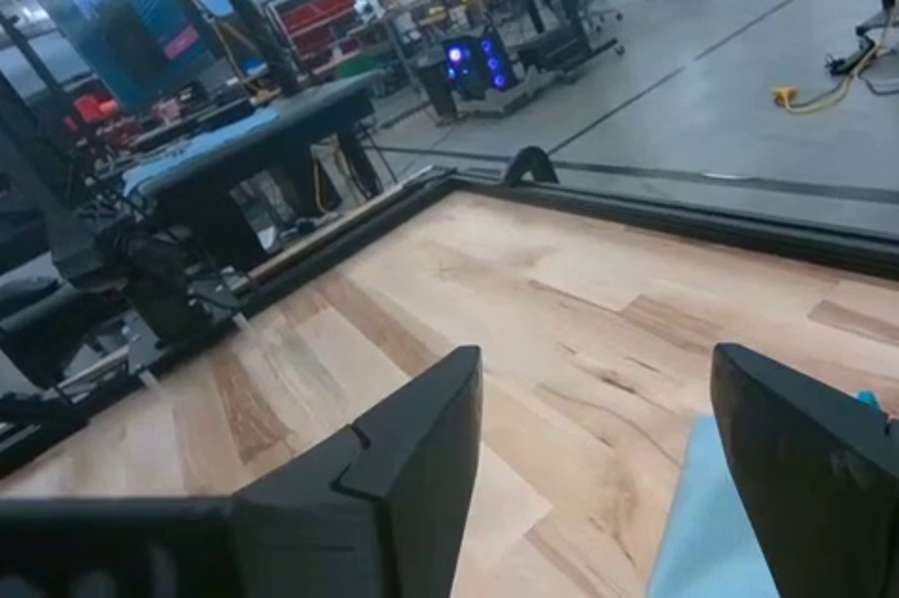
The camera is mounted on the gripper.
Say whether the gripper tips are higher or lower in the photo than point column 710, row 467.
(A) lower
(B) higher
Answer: B
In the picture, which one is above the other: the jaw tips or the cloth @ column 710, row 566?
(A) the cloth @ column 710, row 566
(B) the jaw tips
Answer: B
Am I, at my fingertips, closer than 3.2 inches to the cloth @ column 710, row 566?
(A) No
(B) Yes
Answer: A
